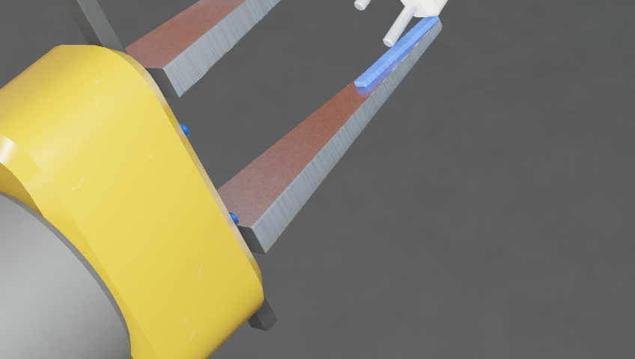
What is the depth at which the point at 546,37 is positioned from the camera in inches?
76.50

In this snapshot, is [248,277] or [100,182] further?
[248,277]

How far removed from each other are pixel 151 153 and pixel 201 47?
4.1 cm

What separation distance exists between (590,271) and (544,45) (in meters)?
0.360

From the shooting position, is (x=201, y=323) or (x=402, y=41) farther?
(x=402, y=41)

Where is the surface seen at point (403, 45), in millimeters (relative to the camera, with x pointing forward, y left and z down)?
(523, -31, -48)

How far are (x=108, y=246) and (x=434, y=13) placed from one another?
16.9 centimetres

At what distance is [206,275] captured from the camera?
443 mm

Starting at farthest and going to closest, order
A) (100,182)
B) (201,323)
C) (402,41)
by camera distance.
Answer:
1. (402,41)
2. (201,323)
3. (100,182)

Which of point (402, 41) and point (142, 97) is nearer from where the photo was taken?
point (142, 97)

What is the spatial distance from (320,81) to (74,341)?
5.012 feet

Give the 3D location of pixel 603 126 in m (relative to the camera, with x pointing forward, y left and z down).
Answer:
(1.846, -0.359, -0.067)

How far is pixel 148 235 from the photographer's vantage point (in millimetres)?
428

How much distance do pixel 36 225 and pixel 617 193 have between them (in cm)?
144.5

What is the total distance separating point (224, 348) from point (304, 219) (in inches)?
7.87

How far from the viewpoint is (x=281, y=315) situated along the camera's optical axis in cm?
170.3

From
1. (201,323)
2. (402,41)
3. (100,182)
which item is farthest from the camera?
(402,41)

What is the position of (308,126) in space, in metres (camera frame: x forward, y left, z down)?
(0.507, 0.003, -0.018)

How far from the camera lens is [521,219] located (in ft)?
5.794

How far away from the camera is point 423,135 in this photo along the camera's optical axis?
72.98 inches

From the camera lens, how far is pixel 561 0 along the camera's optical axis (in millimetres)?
1983

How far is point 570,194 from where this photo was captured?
5.855 feet

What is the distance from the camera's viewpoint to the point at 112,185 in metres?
0.419
